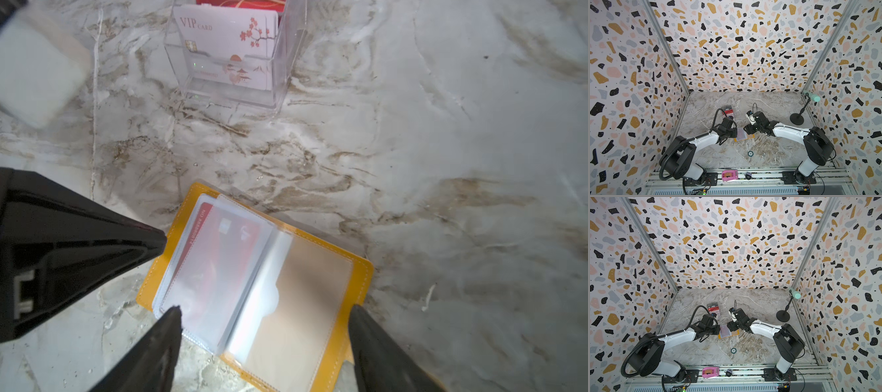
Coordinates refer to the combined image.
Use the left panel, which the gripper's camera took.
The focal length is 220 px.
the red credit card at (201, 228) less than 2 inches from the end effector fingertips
No.
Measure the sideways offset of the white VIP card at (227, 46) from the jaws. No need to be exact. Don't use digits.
Left one inch.
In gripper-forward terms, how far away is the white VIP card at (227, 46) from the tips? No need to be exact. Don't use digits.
Six inches.
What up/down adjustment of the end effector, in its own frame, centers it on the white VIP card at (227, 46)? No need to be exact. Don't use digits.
Up four inches.
